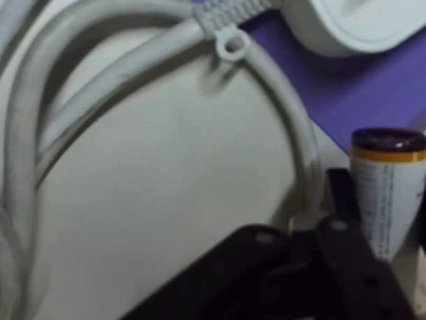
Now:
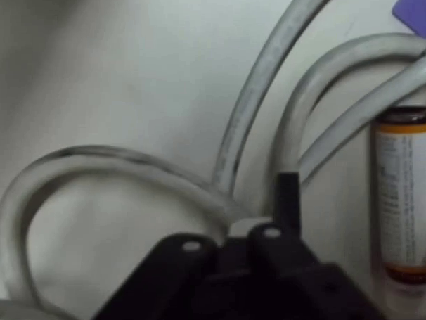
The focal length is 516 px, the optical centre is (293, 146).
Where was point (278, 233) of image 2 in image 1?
on the gripper
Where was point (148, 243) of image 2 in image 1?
out of view
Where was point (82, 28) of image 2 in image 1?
out of view
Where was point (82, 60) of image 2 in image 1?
out of view
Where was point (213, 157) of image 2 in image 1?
out of view
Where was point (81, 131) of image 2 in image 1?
out of view
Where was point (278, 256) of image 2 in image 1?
on the gripper
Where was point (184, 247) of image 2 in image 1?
on the gripper
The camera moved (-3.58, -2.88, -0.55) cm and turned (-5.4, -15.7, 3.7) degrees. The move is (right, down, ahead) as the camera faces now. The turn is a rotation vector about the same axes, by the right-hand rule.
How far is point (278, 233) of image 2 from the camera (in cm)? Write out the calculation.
Match in image 1: it moves with the camera, so can't triangulate
Estimated depth: about 12.4 cm
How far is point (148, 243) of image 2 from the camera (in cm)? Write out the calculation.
Match in image 1: out of view, so can't triangulate
Estimated depth: about 21.6 cm
